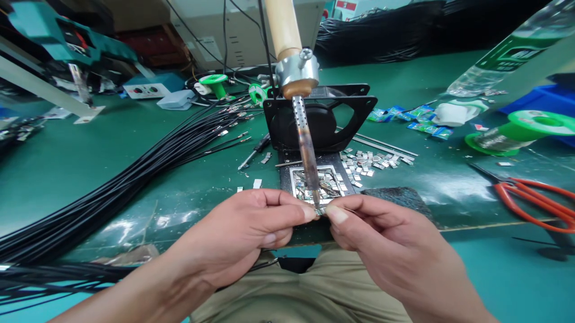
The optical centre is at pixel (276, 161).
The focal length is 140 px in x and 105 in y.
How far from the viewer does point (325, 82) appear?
511 mm

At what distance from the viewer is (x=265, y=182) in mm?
231

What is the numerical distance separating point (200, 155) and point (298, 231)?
24.9 cm

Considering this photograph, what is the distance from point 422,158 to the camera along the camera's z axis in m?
0.24

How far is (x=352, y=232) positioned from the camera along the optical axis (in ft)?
0.38

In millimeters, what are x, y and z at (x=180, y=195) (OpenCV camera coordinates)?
(-159, 75, 233)

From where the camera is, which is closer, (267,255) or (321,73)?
(267,255)

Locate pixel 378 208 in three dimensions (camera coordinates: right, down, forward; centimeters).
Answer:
(9.5, 5.8, 13.1)

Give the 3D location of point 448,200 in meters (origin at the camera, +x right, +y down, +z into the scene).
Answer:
(0.234, 0.071, 0.191)

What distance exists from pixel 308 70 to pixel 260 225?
0.16 m

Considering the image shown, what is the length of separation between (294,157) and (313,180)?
0.12m

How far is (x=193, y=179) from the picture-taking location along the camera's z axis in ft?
0.82

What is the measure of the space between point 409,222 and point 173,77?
0.68 meters

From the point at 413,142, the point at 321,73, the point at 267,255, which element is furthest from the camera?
the point at 321,73

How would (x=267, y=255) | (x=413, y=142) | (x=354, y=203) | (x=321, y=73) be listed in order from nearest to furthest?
(x=354, y=203), (x=413, y=142), (x=267, y=255), (x=321, y=73)

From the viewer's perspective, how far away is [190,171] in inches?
10.33

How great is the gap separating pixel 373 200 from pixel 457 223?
0.479ft

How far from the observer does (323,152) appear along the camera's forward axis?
249mm

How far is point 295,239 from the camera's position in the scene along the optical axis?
0.18 m

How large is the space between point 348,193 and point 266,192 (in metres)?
0.12

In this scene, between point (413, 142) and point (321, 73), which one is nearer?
point (413, 142)

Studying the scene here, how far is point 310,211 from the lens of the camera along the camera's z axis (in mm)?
136

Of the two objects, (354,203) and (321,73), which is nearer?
(354,203)
